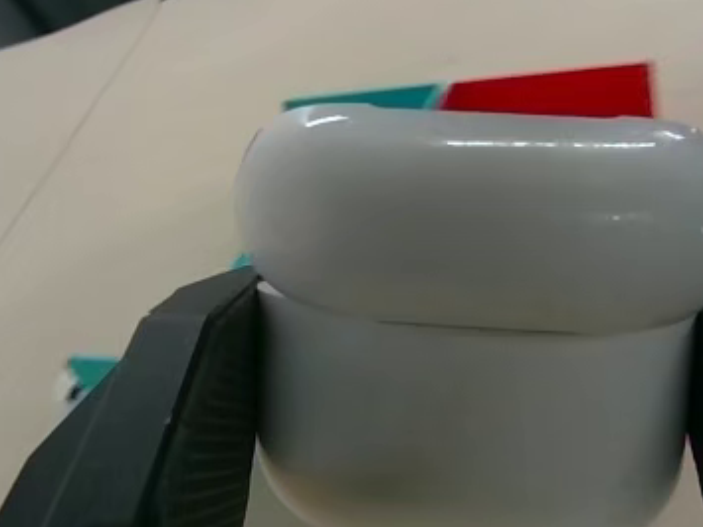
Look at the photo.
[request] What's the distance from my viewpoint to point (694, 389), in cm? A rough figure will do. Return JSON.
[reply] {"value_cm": 9}
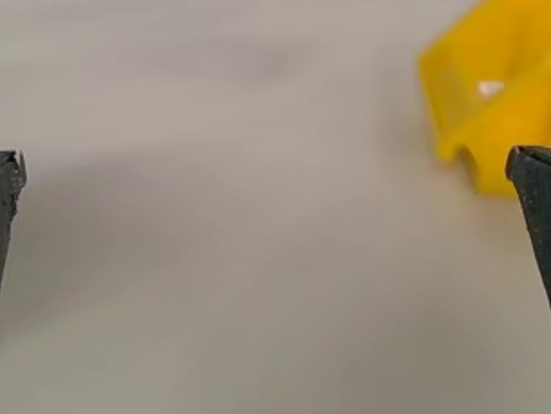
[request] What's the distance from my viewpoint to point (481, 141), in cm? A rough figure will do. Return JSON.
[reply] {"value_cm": 35}
